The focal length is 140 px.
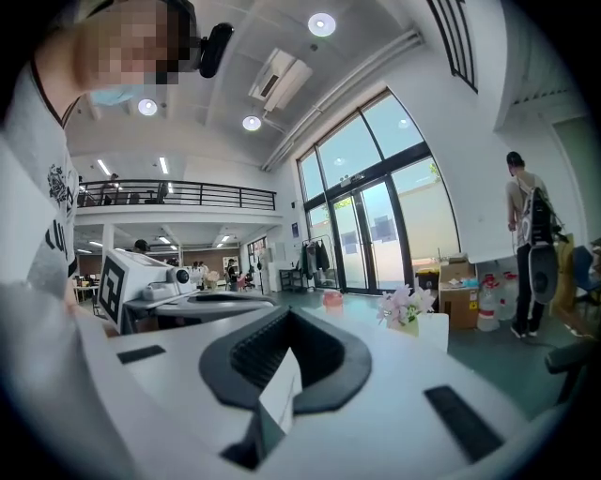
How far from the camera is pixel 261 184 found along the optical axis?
468.9 cm

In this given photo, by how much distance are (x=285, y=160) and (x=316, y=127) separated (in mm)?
1588

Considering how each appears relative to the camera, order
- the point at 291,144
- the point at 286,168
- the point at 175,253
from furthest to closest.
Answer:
the point at 286,168, the point at 291,144, the point at 175,253

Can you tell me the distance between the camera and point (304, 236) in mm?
4081

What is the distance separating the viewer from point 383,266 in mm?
2588

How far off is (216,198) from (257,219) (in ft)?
4.570

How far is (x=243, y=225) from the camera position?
4.560 meters

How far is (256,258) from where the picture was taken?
17.886 feet

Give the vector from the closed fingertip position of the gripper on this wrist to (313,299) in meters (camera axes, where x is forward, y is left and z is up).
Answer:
(3.008, -0.473, -1.351)

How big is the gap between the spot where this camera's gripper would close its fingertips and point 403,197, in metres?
3.098

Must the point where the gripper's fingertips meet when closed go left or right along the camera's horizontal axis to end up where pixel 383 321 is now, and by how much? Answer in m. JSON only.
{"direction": "right", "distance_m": 0.418}

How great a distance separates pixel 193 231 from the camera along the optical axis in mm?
4236

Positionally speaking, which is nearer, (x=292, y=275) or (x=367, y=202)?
(x=367, y=202)

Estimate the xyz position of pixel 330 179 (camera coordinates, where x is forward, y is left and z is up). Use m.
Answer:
(3.553, -0.989, 1.599)

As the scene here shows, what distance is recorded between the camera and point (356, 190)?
9.918 ft

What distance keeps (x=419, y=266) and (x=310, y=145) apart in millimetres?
4149

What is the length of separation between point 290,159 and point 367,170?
2543 mm

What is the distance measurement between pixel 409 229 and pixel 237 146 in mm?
5105

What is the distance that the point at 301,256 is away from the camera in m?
3.799

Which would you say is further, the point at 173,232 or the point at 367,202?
the point at 173,232

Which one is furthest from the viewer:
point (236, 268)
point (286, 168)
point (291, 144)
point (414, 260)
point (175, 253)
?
point (236, 268)

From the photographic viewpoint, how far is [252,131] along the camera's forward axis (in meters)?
3.647

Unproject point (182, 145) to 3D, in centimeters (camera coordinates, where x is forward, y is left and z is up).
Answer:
(299.5, 316.3, 268.7)

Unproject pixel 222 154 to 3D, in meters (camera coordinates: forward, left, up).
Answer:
(3.801, 2.234, 2.687)

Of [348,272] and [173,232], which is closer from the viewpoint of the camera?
[348,272]

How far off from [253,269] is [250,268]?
118 millimetres

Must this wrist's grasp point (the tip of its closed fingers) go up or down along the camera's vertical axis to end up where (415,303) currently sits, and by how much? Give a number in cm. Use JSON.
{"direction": "down", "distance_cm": 15.1}
